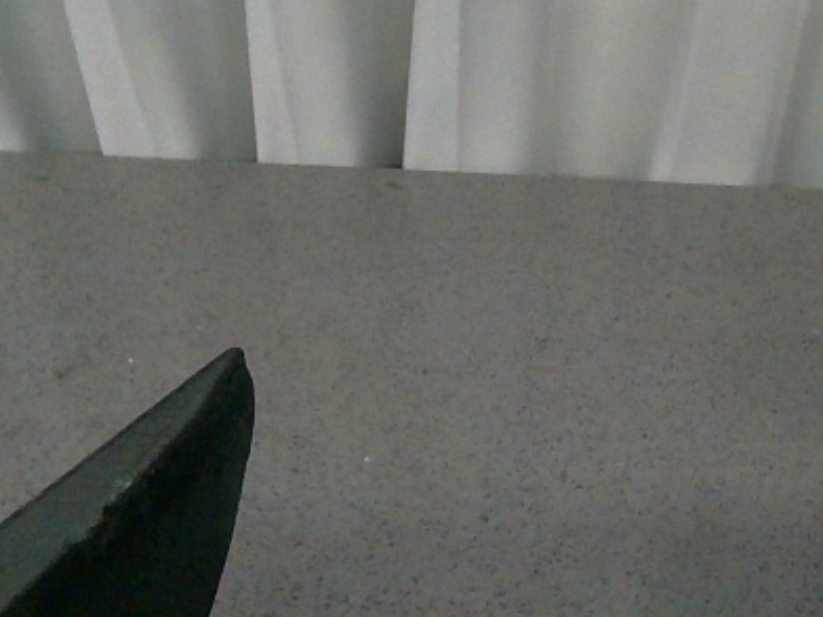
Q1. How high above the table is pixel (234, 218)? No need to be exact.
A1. 0 cm.

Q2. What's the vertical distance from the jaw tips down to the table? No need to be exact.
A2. 27 cm.

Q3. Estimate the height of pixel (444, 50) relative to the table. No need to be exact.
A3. 11 cm.

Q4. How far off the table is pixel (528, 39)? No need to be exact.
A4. 12 cm.

